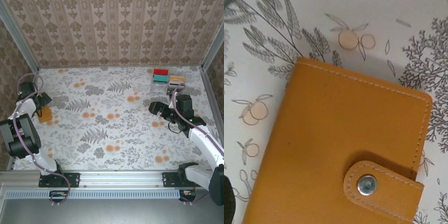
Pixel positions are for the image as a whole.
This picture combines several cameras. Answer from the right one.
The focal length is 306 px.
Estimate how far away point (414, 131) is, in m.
0.159
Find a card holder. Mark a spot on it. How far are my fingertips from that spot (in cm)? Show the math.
Where the fingertips would meet: at (380, 188), depth: about 9.4 cm
Card holder: at (340, 171), depth: about 14.9 cm
Forward = object depth - fingertip depth = 14.9 - 9.4 = 5.5 cm
Right of the fingertips: about -1.8 cm
Down from the fingertips: about 1.1 cm
Distance = sqrt(forward^2 + right^2 + down^2) = sqrt(5.5^2 + (-1.8)^2 + 1.1^2) = 5.9 cm
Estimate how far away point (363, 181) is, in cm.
14.7
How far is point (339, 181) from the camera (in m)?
0.148
